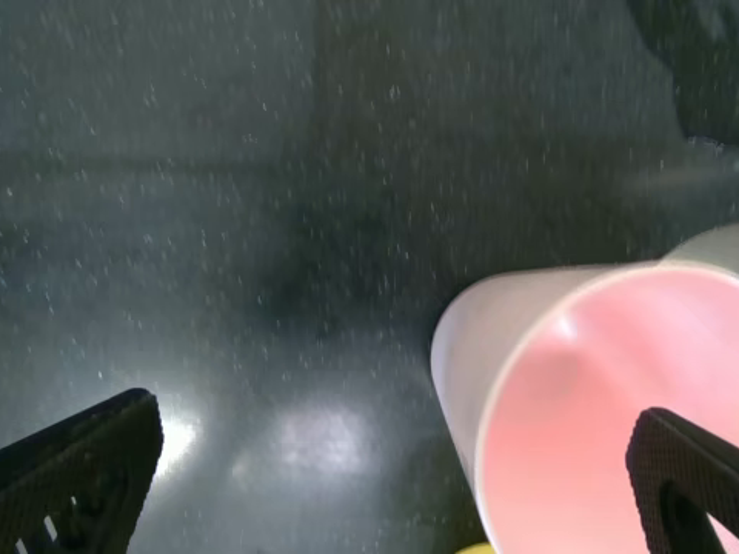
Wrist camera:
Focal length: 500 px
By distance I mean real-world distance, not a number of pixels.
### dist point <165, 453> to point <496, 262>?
5.3 inches

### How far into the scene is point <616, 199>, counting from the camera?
7.5 inches

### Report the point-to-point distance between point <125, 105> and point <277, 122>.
1.9 inches

